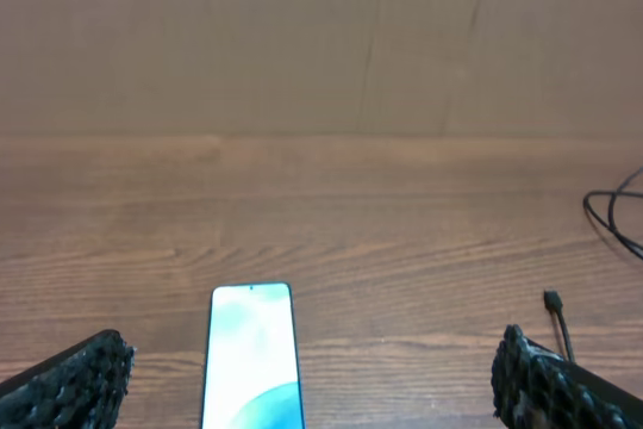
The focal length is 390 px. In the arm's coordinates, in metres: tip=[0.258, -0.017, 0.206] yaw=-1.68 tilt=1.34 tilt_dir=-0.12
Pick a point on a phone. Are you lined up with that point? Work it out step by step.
Phone: at (251, 355)
Going straight down, the gripper lands: below the image
Gap right in the image ≈ -0.037 m
Gap up in the image ≈ 0.120 m
Image right, in the arm's axes = (cos(yaw), sin(yaw)) = (cos(-1.68), sin(-1.68)) = (-0.109, -0.994)
Image up, in the arm's axes = (-sin(yaw), cos(yaw)) = (0.994, -0.109)
Move = gap right × image right + gap up × image up = -0.037 × (-0.109, -0.994) + 0.120 × (0.994, -0.109) = (0.123, 0.024) m
Target = tip + move = (0.258, -0.017) + (0.123, 0.024) = (0.381, 0.007) m
Length of the move = √(0.123² + 0.024²) = 0.125 m
Lined up (within 0.02 m)? 0.125 ≥ 0.02, so no
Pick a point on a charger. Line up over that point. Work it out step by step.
Charger: at (554, 303)
Going straight down, the gripper lands: below the image
Gap right in the image ≈ 0.252 m
Gap up in the image ≈ 0.190 m
Image right, in the arm's axes = (cos(yaw), sin(yaw)) = (cos(-1.68), sin(-1.68)) = (-0.109, -0.994)
Image up, in the arm's axes = (-sin(yaw), cos(yaw)) = (0.994, -0.109)
Move = gap right × image right + gap up × image up = 0.252 × (-0.109, -0.994) + 0.190 × (0.994, -0.109) = (0.161, -0.271) m
Target = tip + move = (0.258, -0.017) + (0.161, -0.271) = (0.419, -0.288) m
Length of the move = √(0.161² + (-0.271)²) = 0.315 m
Lined up before moving (within 0.02 m)? 0.315 ≥ 0.02, so no
